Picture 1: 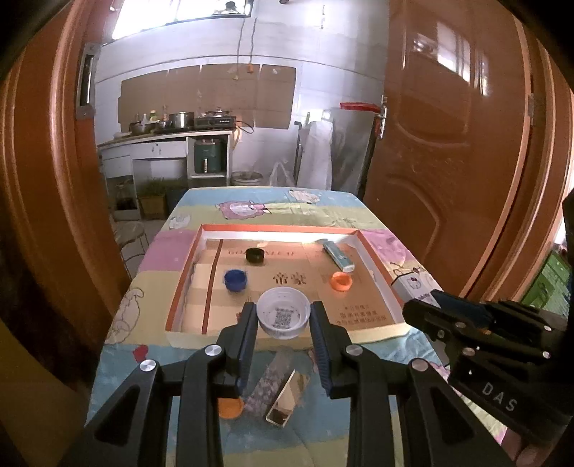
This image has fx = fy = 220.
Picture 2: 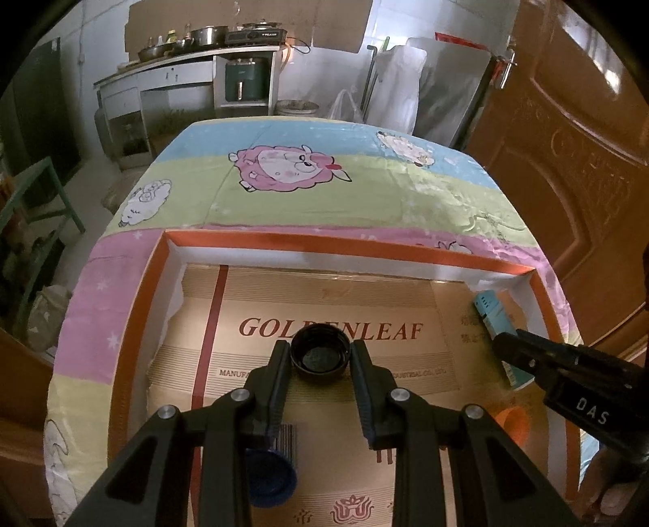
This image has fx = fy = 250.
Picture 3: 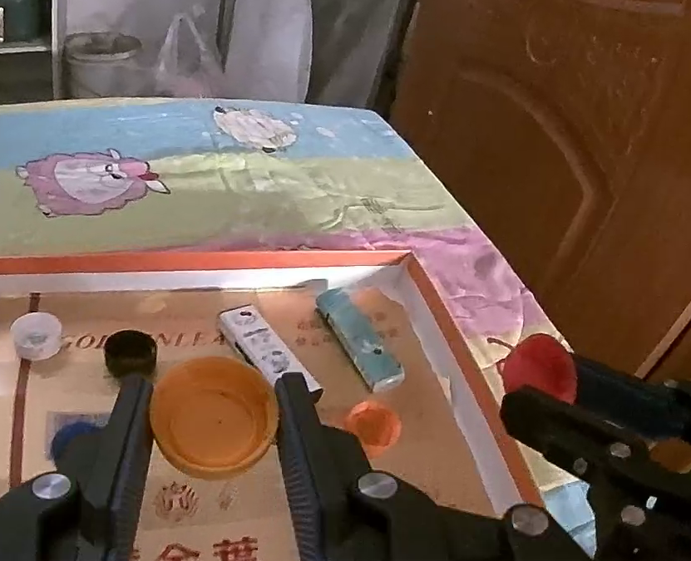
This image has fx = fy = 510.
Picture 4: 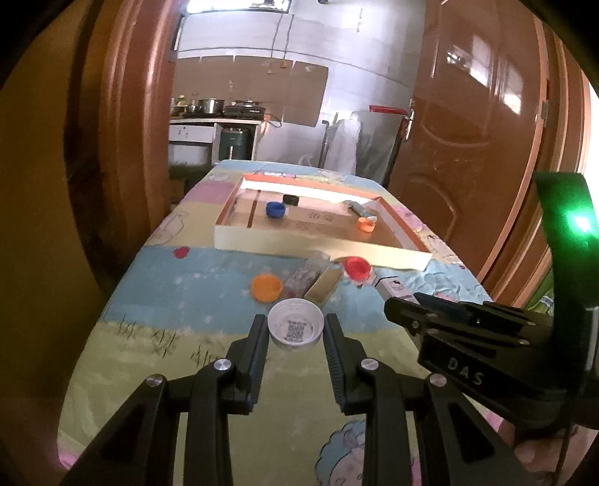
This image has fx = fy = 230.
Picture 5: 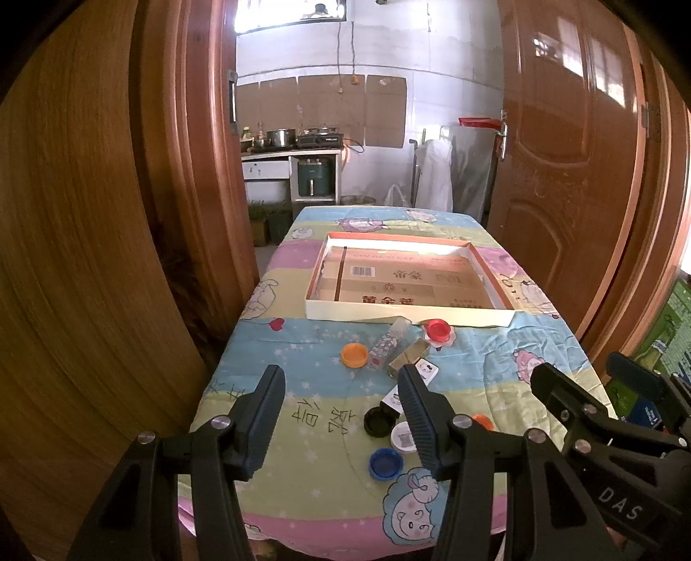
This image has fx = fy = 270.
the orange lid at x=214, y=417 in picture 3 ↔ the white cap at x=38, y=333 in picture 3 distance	0.197 m
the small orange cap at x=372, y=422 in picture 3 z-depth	0.274 m
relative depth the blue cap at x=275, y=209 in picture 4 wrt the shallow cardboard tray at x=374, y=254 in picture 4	0.051 m
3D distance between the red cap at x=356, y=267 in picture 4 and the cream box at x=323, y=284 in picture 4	0.067 m
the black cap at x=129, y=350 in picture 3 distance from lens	0.260 m
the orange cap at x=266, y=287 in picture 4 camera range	0.219 m
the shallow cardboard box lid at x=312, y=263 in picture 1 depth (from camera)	0.354 m
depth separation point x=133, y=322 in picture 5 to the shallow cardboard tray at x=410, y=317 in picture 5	0.170 m
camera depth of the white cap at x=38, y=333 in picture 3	0.247 m
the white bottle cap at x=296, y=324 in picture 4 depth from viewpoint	0.117 m
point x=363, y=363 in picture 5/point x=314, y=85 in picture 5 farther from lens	point x=314, y=85 in picture 5
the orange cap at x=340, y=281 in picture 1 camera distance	0.316 m
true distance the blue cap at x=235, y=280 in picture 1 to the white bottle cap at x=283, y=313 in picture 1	0.179 m
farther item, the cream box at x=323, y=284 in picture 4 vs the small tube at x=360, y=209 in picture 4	the small tube
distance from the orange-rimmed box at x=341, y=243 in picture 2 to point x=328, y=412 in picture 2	0.095 m
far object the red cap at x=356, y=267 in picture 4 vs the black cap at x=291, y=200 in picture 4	the black cap
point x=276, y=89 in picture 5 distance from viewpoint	1.641 m
